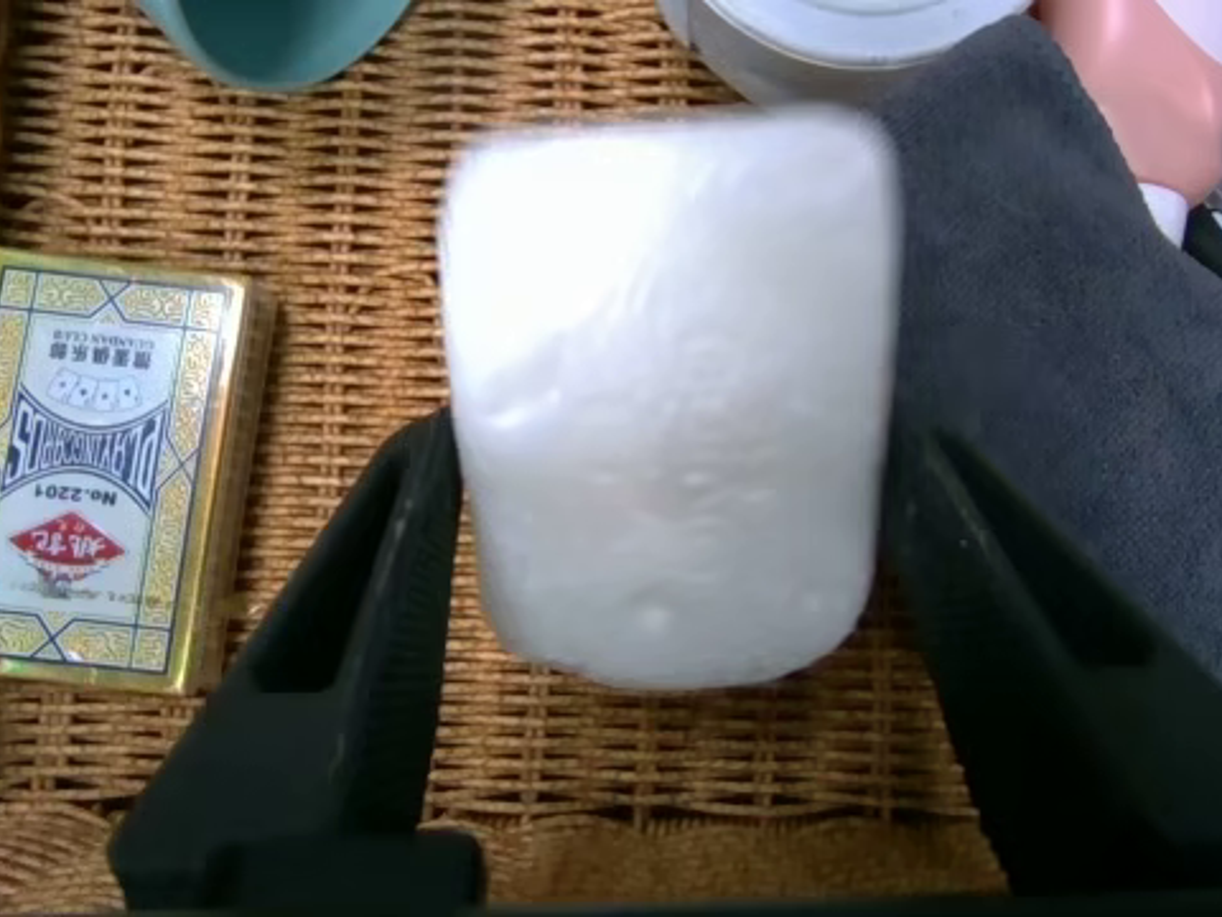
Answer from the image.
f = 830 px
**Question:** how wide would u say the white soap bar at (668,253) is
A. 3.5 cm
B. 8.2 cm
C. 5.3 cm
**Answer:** C. 5.3 cm

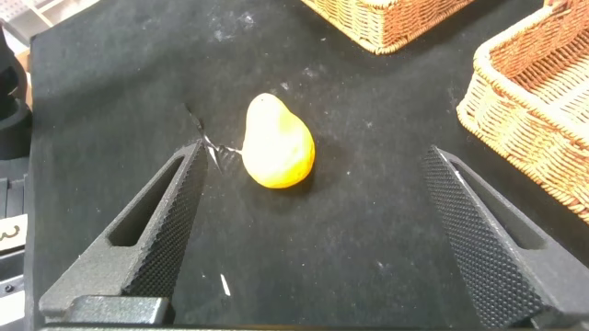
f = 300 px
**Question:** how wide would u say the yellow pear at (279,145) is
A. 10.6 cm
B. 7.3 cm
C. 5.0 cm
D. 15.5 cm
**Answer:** B. 7.3 cm

